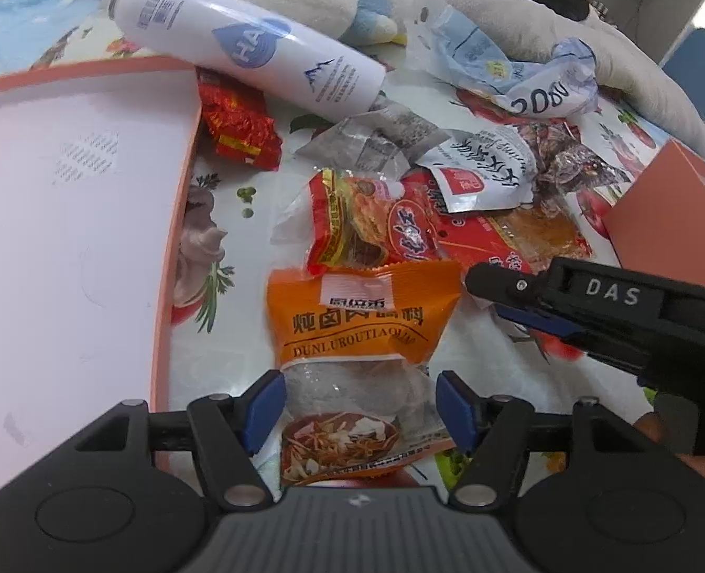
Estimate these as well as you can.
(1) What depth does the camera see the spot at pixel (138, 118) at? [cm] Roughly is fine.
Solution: approximately 25 cm
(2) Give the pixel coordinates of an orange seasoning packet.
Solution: (362, 315)
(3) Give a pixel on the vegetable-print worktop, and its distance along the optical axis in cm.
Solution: (237, 211), 23 cm
